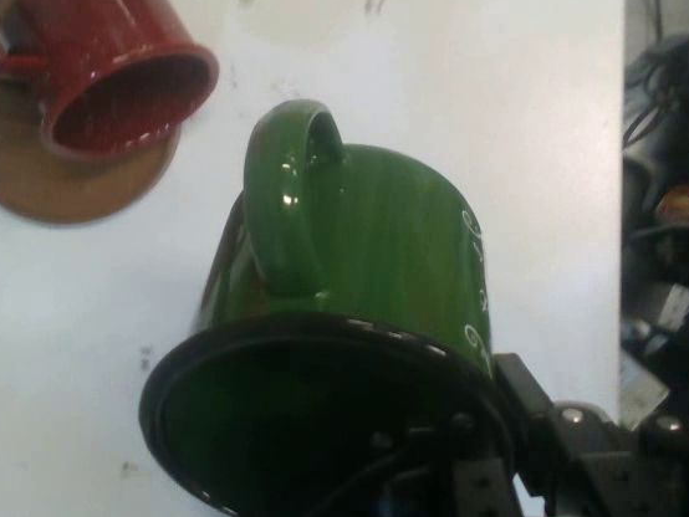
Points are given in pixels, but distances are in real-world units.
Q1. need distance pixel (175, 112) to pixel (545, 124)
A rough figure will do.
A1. Straight line: 224 millimetres.

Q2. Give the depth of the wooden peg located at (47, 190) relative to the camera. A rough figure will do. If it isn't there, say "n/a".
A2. n/a

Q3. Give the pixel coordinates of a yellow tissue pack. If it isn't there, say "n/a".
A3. n/a

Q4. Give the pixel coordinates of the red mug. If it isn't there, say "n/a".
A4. (101, 61)

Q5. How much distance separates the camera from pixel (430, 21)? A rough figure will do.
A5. Around 475 millimetres.

